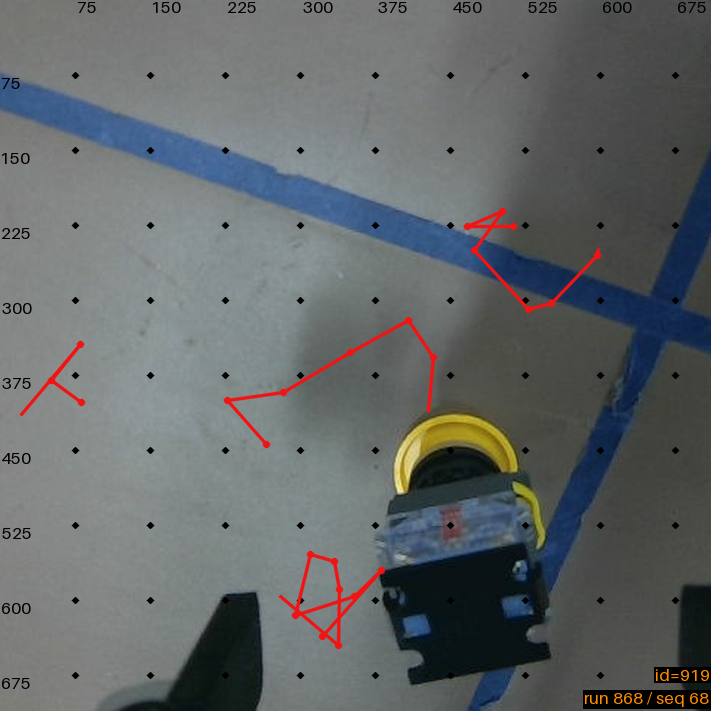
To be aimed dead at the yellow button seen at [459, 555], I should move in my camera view up.
